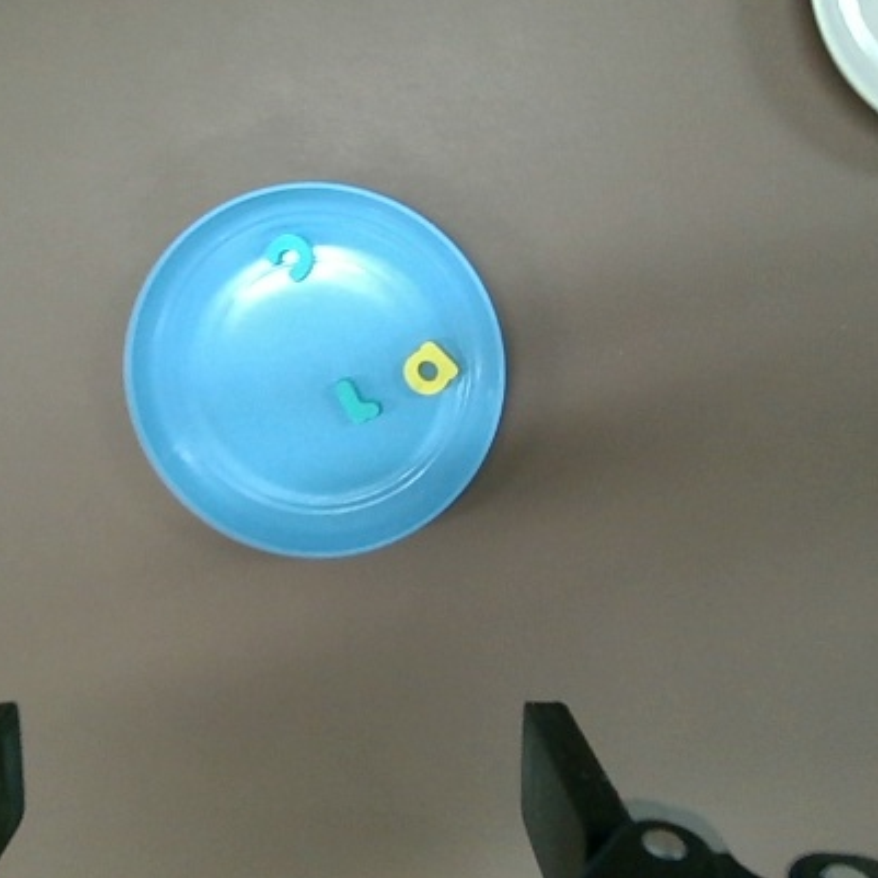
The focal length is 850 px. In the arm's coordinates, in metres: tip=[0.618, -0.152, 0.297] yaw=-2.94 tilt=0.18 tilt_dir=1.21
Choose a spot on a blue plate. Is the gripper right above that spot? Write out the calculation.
Blue plate: pixel (314, 366)
Going straight down, the gripper lands at: (364, 378)
Offset right in the image ≈ -0.026 m
Offset up in the image ≈ 0.006 m
Image right, in the arm's axes = (cos(yaw), sin(yaw)) = (cos(-2.94), sin(-2.94)) = (-0.980, -0.200)
Image up, in the arm's axes = (-sin(yaw), cos(yaw)) = (0.200, -0.980)
Move = offset right * image right + offset up * image up = -0.026 * (-0.980, -0.200) + 0.006 * (0.200, -0.980) = (0.027, -0.001) m
Target = tip + move = (0.618, -0.152) + (0.027, -0.001) = (0.645, -0.153) m
Distance to move = sqrt(0.027^2 + (-0.001)^2) = 0.027 m
Lined up (within 0.02 m)? 0.027 >= 0.02, so no
